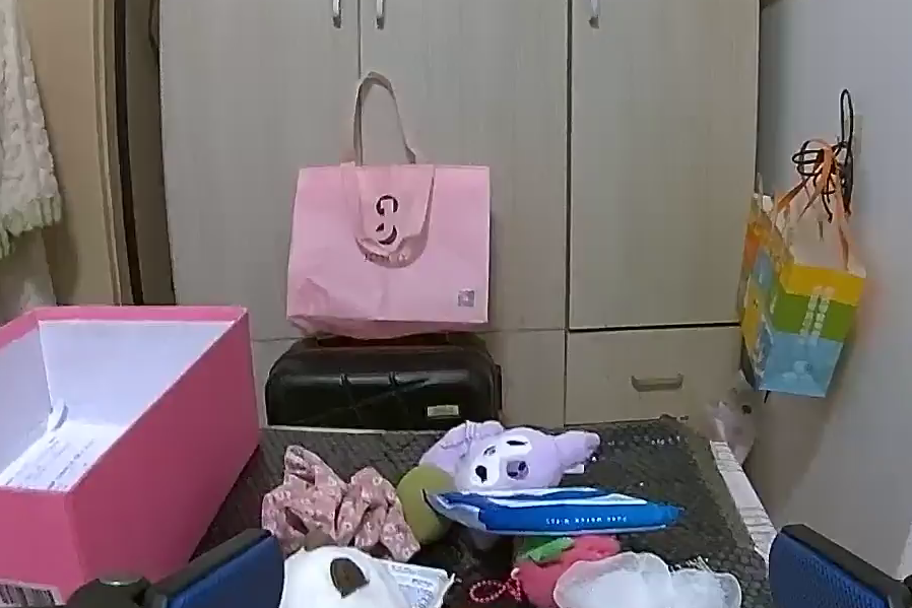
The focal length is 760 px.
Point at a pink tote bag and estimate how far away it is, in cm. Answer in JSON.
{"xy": [390, 245], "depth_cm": 114.3}
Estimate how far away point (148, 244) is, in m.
1.39
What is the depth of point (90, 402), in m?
0.56
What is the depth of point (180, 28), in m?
1.09
